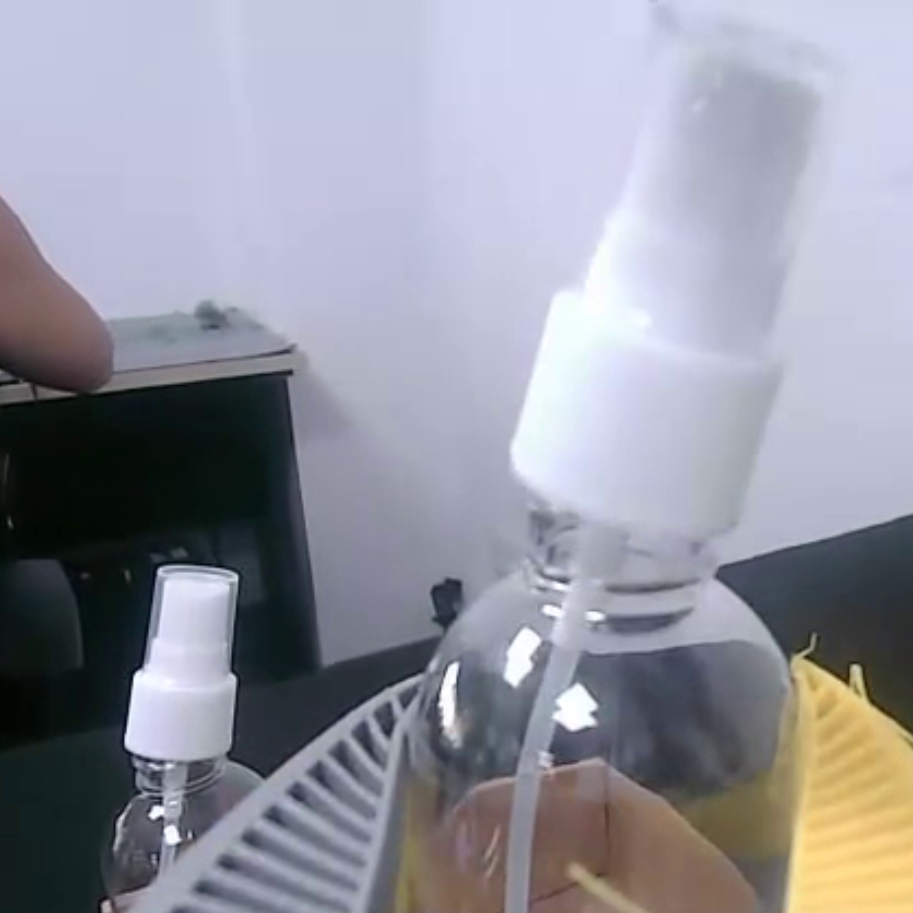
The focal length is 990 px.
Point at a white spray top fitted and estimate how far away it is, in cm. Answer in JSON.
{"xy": [184, 686], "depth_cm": 23.1}
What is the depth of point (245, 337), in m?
1.805
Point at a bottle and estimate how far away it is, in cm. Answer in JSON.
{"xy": [180, 732], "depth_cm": 23.3}
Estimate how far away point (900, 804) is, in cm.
9.9
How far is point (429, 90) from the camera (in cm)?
157.2
